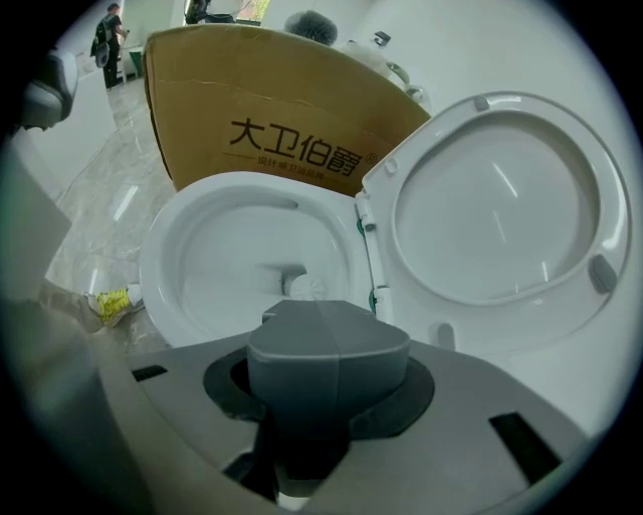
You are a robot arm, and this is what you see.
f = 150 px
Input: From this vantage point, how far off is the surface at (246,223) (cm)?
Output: 33.4 cm or so.
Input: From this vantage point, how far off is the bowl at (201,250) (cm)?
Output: 25.9 cm or so.
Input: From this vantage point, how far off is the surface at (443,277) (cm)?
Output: 17.0 cm or so.
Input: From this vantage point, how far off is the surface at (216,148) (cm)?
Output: 30.1 cm or so.
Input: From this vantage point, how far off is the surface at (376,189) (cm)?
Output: 29.9 cm or so.
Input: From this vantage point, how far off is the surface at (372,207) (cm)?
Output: 31.0 cm or so.
